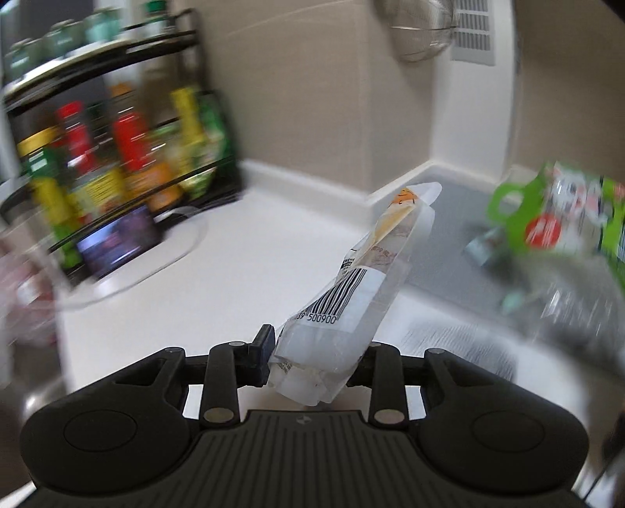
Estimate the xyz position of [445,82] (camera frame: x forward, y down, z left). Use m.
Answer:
(0.402, -0.324, -0.243)

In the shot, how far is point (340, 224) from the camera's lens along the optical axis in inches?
16.71

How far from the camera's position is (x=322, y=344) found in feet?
0.338

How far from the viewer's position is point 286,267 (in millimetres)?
361

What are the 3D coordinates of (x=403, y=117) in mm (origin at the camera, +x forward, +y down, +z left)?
(389, -224, -144)

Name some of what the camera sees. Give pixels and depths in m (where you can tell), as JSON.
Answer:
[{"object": "grey mat", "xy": [449, 266], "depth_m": 0.315}, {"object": "clear snack wrapper", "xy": [363, 285]}, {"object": "small pale packet", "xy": [484, 244], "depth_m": 0.334}, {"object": "green plastic bag", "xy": [555, 219]}, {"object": "white counter", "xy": [234, 266], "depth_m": 0.375}, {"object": "phone", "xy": [117, 244], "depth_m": 0.408}]

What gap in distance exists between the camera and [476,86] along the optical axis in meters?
0.369

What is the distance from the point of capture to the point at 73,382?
0.782ft

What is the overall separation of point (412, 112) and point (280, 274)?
32.7 centimetres

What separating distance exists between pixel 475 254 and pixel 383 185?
172 millimetres

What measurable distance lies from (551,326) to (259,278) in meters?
0.352

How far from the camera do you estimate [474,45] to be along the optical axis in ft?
1.058

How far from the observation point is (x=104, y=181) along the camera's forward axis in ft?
1.242

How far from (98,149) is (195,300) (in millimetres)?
320

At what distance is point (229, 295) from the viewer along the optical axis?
0.334 meters

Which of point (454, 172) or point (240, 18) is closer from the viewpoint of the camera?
point (240, 18)

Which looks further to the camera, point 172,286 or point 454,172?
point 454,172
